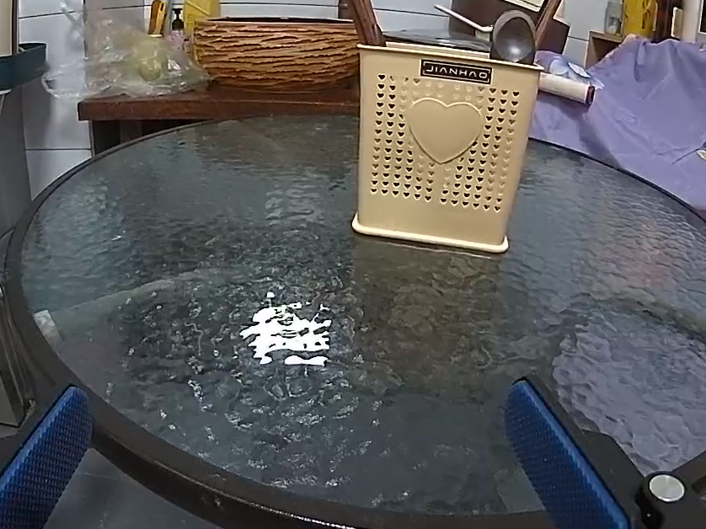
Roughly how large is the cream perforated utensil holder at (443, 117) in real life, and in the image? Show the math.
Physical span ≈ 13.0 cm
Edges: (359, 135), (523, 158)
Apparent span = sqrt((523 - 359)^2 + (158 - 135)^2) = 166 px
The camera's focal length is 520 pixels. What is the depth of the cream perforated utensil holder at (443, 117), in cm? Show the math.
Distance from the camera = focal length * physical span / apparent span = 520 * 13.0 / 166 = 40.7 cm
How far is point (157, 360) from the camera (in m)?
0.280
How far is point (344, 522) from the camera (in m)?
0.184
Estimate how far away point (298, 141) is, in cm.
70.5
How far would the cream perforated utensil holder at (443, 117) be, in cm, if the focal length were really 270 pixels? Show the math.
Distance from the camera = focal length * physical span / apparent span = 270 * 13.0 / 166 = 21.1 cm
